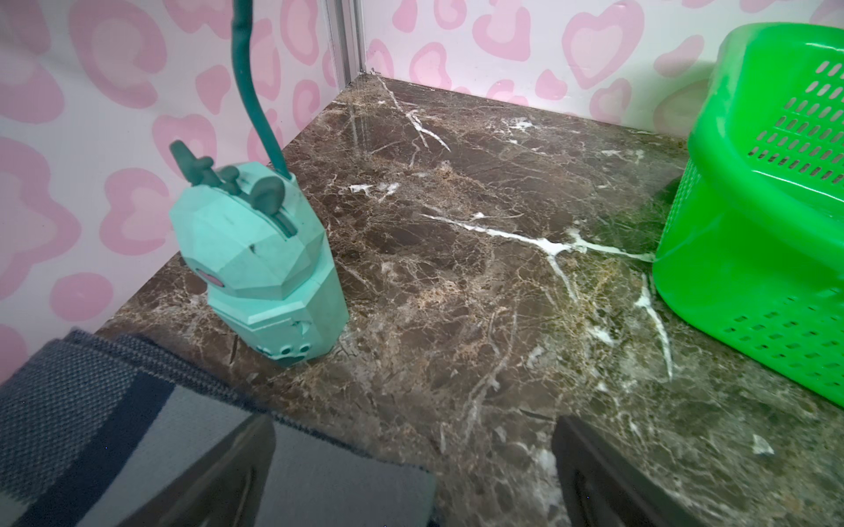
side-to-side offset of the green basket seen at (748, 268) from fingertips
(in inches) Right 6.3 in.
The teal toy sits on which side of the fingers, left or right? Left.
What forward distance along the approach axis separates the fingertips from the green basket? (in inches) Roughly 2.4 in.
